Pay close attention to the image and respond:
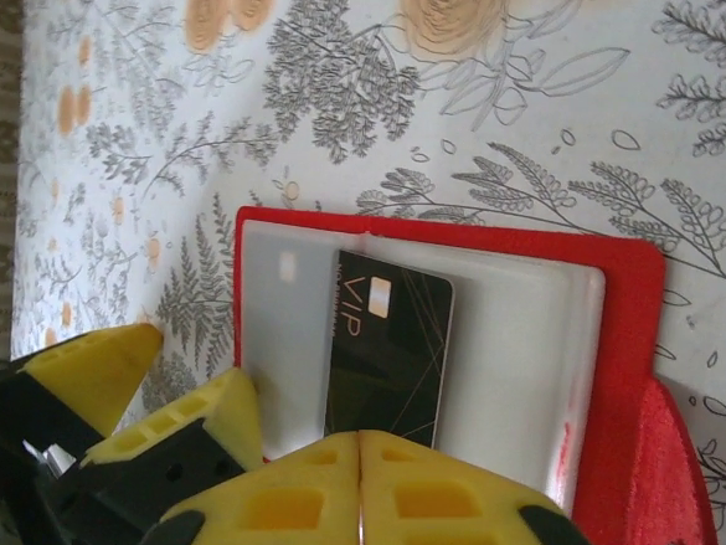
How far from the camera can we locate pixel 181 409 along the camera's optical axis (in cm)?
17.5

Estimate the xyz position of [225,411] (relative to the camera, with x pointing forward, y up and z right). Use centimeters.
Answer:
(17.1, -4.9, -4.9)

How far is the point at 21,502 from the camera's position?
0.592ft

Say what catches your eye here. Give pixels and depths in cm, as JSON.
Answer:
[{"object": "dark card marked VIP", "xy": [390, 346], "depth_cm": 14.7}]

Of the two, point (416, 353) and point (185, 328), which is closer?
point (416, 353)

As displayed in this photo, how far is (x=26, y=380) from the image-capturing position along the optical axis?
0.226 m

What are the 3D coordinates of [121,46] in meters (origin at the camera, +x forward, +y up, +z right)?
(0.305, 0.145, -0.155)

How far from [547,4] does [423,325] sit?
90 millimetres

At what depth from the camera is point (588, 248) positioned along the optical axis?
115 millimetres

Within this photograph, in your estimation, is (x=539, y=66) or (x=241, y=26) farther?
(x=241, y=26)

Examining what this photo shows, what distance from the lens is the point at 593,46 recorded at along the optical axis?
0.380ft

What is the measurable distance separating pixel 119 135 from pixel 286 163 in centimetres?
17.5

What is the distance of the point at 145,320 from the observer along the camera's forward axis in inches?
11.22

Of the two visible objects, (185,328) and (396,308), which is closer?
(396,308)

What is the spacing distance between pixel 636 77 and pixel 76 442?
28.0 centimetres

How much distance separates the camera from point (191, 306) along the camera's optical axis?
0.813ft

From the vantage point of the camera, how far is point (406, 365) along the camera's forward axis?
0.470 ft

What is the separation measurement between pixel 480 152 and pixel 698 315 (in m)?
0.066
